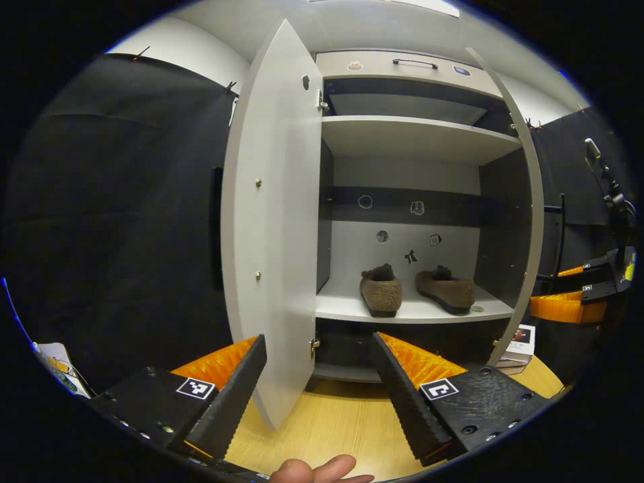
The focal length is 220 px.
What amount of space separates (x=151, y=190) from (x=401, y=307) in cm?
81.5

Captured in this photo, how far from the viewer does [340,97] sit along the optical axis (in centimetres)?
45.0

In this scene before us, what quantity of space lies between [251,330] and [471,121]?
0.784 m

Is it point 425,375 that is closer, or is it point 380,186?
point 425,375

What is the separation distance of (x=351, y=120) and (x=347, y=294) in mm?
450

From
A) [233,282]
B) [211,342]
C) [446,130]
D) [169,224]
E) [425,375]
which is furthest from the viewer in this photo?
[211,342]

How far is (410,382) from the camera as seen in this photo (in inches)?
3.01

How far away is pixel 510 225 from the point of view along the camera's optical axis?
366 millimetres

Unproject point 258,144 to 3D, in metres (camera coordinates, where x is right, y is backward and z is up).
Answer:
(-0.059, -0.173, 0.101)

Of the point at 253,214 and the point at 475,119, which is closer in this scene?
the point at 253,214

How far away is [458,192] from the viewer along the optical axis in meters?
0.560

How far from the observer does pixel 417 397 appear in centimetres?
6.2

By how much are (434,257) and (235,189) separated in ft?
2.021

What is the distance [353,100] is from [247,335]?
0.633 m

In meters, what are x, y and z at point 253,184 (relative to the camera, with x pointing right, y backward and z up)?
(-0.060, -0.176, 0.057)

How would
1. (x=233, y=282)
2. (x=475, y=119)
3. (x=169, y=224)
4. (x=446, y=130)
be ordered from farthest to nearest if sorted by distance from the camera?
1. (x=169, y=224)
2. (x=475, y=119)
3. (x=446, y=130)
4. (x=233, y=282)

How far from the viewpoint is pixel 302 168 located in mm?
294

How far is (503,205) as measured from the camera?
0.397 meters

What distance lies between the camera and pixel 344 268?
0.654 meters

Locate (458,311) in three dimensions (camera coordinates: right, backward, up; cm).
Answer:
(28.8, -36.3, -16.7)

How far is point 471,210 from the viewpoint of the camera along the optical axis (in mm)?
555

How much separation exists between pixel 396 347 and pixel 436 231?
0.568 m

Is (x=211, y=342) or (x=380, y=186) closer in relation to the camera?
(x=380, y=186)
